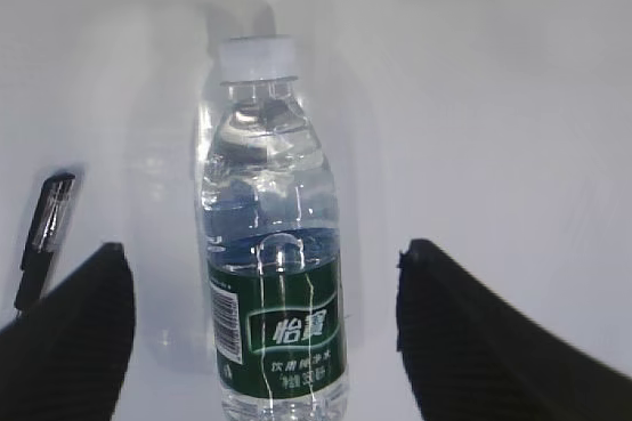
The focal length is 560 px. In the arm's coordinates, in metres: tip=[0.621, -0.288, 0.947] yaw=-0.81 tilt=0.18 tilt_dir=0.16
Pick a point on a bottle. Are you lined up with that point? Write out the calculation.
Bottle: pixel (268, 189)
Going straight down, the gripper lands at: (230, 121)
Gap right in the image ≈ 0.015 m
Gap up in the image ≈ -0.026 m
Image right, in the arm's axes = (cos(yaw), sin(yaw)) = (cos(-0.81), sin(-0.81)) = (0.689, -0.724)
Image up, in the arm's axes = (-sin(yaw), cos(yaw)) = (0.724, 0.689)
Move = gap right × image right + gap up × image up = 0.015 × (0.689, -0.724) + (-0.026) × (0.724, 0.689) = (-0.008, -0.029) m
Goal = tip + move = (0.621, -0.288) + (-0.008, -0.029) = (0.613, -0.317) m
Length of the move = √((-0.008)² + (-0.029)²) = 0.030 m
Lined up (within 0.02 m)? 0.030 ≥ 0.02, so no
